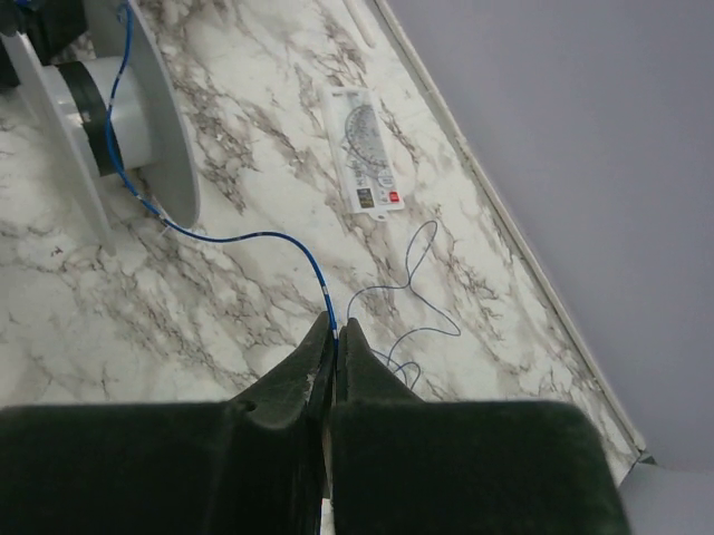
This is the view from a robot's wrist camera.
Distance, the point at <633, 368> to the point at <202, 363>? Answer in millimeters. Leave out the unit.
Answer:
577
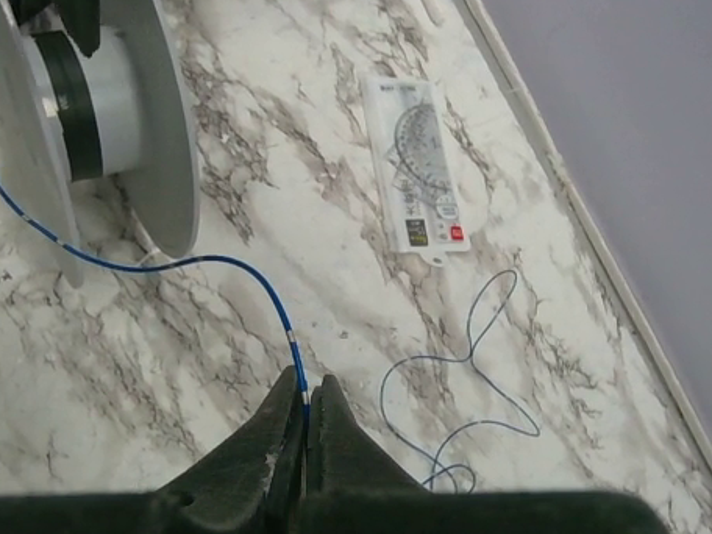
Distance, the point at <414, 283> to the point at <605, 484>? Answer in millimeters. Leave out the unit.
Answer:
253
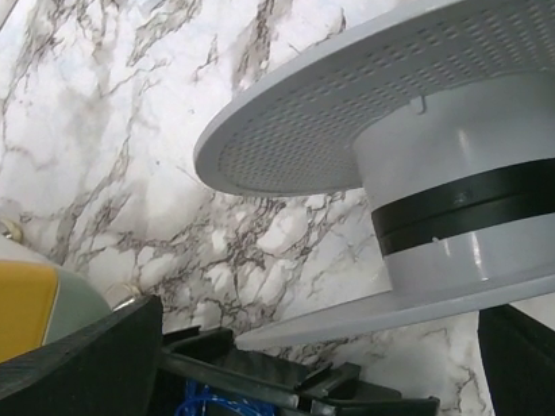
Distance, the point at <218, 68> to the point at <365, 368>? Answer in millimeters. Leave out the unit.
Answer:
220
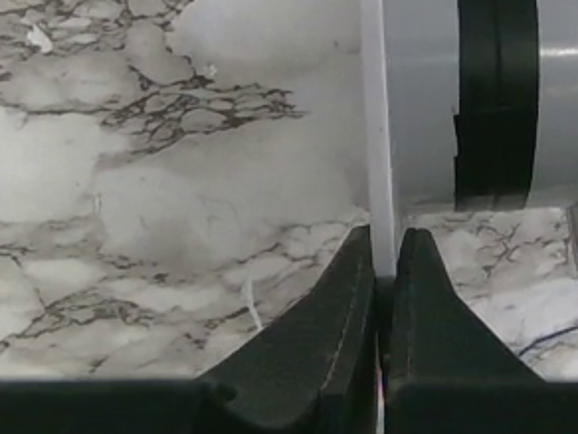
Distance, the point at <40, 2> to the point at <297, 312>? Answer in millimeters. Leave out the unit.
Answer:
200
